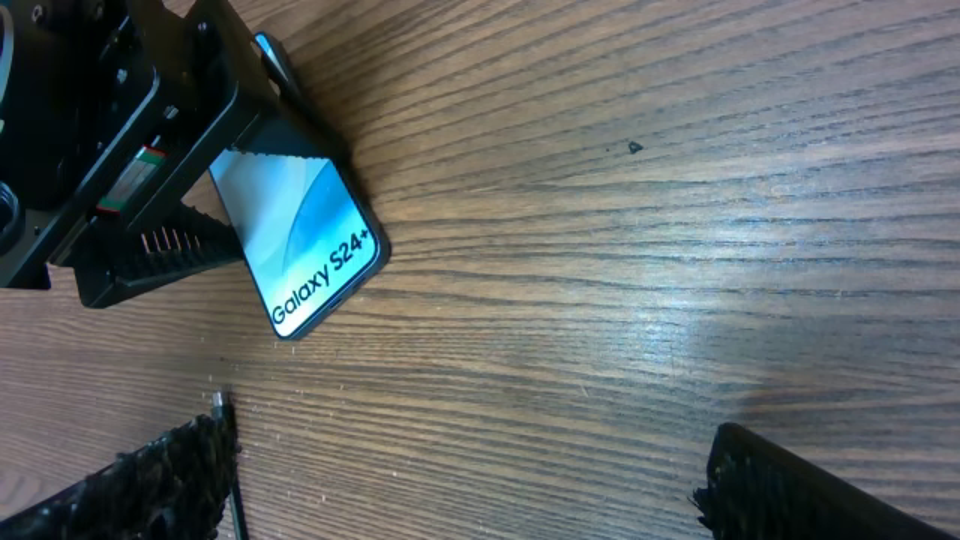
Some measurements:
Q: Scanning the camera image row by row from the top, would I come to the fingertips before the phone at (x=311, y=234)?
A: No.
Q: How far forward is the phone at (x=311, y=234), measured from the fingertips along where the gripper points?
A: Still 0.144 m.
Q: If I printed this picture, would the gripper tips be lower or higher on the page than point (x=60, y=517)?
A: In the picture, the gripper tips appear higher than point (x=60, y=517).
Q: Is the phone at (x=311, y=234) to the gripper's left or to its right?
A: Left for the phone at (x=311, y=234).
